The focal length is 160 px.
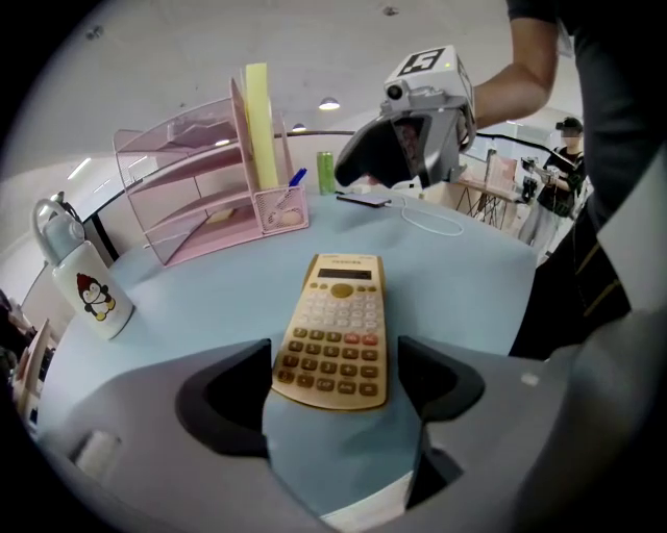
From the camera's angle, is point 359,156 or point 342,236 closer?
point 359,156

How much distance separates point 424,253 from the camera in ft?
0.709

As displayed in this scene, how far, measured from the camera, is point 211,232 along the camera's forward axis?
0.341 metres

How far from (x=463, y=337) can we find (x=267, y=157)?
0.394 metres

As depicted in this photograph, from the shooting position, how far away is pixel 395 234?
0.266m

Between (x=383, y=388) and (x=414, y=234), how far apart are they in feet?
0.832

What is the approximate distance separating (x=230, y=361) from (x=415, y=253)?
23.8 centimetres

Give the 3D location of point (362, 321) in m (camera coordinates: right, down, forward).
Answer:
(0.020, 0.043, 0.116)

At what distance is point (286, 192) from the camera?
25.9 cm

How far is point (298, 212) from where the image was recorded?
29.1cm

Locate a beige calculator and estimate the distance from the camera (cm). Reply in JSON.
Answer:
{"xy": [335, 334], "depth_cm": 10.7}

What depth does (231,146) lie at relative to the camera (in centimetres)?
18.4

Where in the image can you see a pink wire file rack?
(207, 176)

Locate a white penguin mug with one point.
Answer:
(90,287)

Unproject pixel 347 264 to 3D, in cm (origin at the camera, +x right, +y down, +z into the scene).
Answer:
(1.2, -0.1, 17.2)

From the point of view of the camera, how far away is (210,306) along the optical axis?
0.503 feet

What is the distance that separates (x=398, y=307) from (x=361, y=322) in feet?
0.170

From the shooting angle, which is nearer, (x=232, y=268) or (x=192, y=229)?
(x=232, y=268)

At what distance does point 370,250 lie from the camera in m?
0.228

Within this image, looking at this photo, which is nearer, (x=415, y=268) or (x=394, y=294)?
(x=394, y=294)
